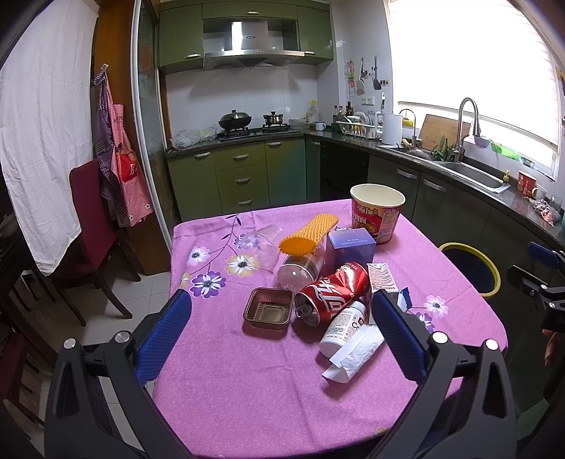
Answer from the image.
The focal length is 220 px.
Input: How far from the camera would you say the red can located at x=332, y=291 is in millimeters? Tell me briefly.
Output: The depth is 278 mm.
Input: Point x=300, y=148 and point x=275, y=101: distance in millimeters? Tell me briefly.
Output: roughly 743 mm
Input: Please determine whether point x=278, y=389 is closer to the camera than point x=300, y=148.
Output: Yes.
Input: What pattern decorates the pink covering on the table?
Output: The pink covering is decorated with a floral pattern.
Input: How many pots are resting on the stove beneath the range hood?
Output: There are two pots on the stove.
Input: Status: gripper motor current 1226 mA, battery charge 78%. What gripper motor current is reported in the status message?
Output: The reported gripper motor current is 1226 mA.
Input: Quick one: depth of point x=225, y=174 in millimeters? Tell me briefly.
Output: 1831 mm or so.
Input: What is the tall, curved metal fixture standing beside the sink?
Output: A kitchen faucet
